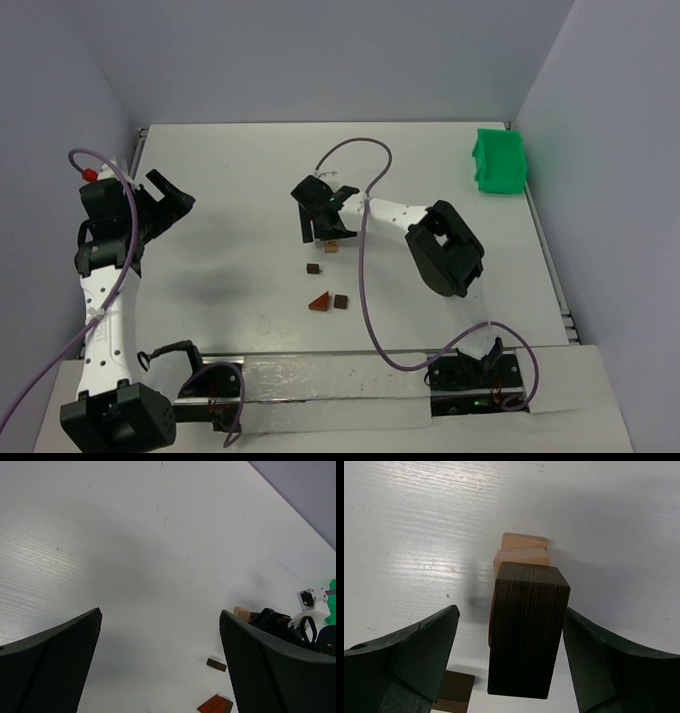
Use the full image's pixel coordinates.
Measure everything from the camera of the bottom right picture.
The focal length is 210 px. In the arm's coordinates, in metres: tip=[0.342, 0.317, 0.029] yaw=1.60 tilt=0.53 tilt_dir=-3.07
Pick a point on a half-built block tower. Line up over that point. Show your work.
Half-built block tower: pixel (527, 629)
Spot straight below the gripper: (508, 611)
Error right in the image ≈ 0.013 m
Error up in the image ≈ 0.022 m (as if seen from straight overhead; perspective puts the point's pixel below the landing spot)
Image right, in the arm's axes = (cos(yaw), sin(yaw)) = (cos(1.60), sin(1.60)) = (-0.029, 1.000)
Image up, in the arm's axes = (-sin(yaw), cos(yaw)) = (-1.000, -0.029)
Move = error right * image right + error up * image up = 0.013 * (-0.029, 1.000) + 0.022 * (-1.000, -0.029) = (-0.022, 0.012) m
New position = tip + move = (0.342, 0.317) + (-0.022, 0.012) = (0.320, 0.329) m
Distance to move = sqrt((-0.022)^2 + 0.012^2) = 0.025 m
Lined up before moving (within 0.02 m)? 0.025 >= 0.02, so no
